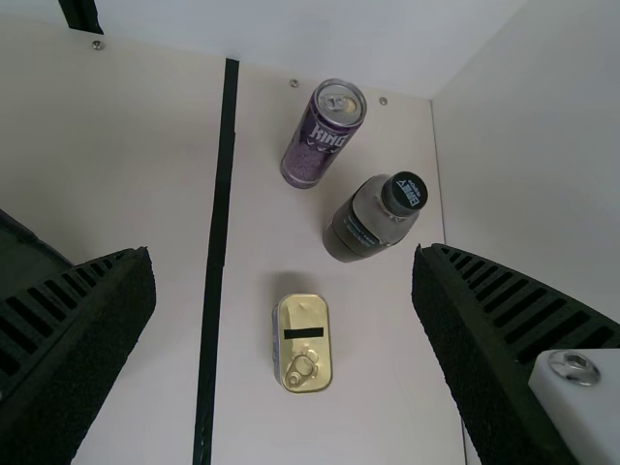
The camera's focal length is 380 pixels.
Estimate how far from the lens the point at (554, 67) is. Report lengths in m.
0.39 metres.
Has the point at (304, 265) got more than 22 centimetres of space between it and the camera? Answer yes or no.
Yes.
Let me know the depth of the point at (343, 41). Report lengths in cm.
50 centimetres.
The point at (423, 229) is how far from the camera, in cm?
53 centimetres.
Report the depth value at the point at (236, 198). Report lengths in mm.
471 millimetres.
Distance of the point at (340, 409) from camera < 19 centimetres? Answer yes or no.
No.
